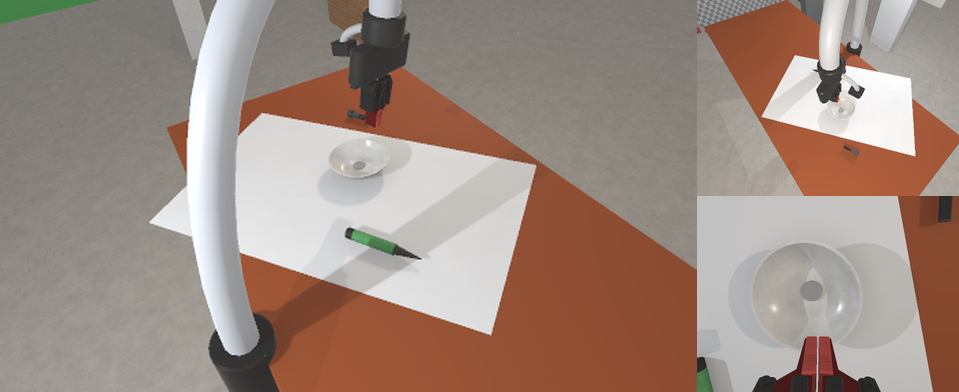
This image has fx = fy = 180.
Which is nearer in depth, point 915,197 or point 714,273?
Point 915,197.
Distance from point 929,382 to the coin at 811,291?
7.1 in.
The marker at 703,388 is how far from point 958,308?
13.0 in.
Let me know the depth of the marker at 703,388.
9.3 in.
